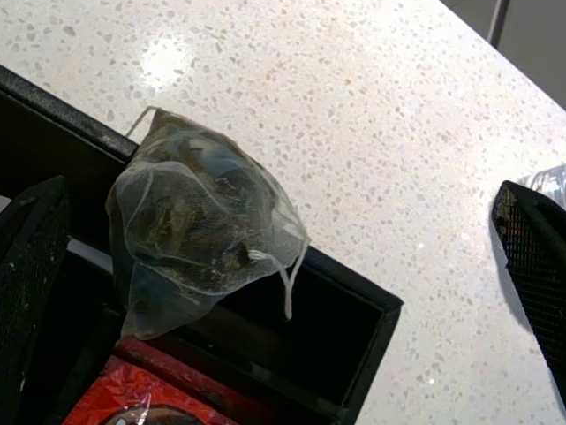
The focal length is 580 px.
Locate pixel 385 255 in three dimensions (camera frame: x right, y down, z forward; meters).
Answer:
(0.053, 0.023, 0.310)

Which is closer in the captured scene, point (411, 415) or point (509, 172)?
point (411, 415)

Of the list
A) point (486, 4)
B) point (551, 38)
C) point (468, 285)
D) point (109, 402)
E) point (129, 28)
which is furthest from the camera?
point (486, 4)

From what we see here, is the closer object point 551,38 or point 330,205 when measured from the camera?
point 330,205

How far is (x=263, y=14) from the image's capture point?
30.5cm

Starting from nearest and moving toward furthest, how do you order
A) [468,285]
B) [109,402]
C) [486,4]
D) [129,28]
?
1. [109,402]
2. [129,28]
3. [468,285]
4. [486,4]

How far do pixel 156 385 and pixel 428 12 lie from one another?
11.55 inches

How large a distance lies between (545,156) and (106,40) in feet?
0.96

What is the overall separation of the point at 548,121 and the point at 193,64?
0.26 metres

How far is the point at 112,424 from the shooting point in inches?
7.00

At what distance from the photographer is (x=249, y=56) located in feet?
0.96

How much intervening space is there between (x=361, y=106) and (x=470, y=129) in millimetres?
83

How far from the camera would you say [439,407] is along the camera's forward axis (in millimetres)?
305

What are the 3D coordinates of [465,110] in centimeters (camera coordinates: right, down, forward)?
(11.1, -6.3, 36.8)

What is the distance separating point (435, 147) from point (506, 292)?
9.5cm

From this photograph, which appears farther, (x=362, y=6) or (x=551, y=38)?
(x=551, y=38)

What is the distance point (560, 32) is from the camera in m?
0.95

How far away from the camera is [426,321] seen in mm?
314

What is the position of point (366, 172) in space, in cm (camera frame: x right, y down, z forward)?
(4.3, -2.1, 31.6)

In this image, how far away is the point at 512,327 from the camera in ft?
1.14

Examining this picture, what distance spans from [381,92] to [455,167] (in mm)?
64

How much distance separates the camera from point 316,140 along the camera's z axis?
11.96 inches

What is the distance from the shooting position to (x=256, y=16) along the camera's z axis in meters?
0.30
